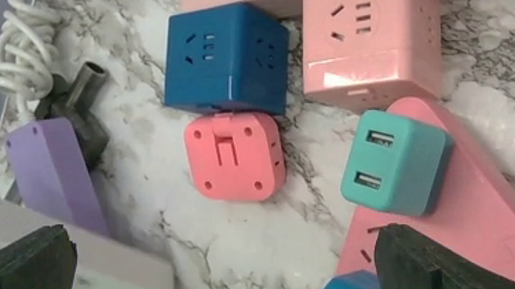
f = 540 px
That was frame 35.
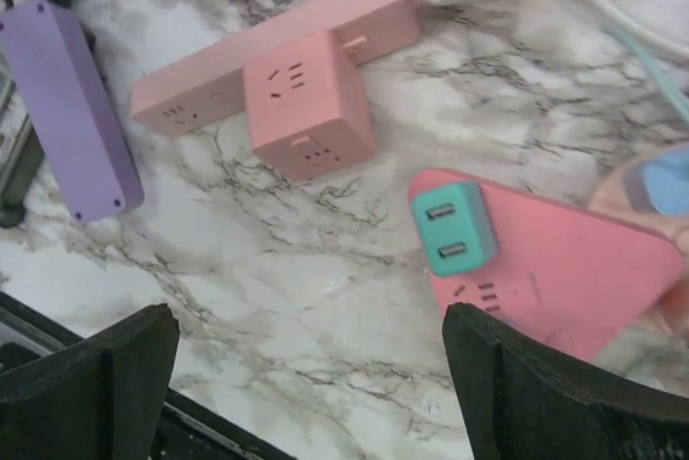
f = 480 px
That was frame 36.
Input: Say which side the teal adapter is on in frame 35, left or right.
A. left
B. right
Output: B. right
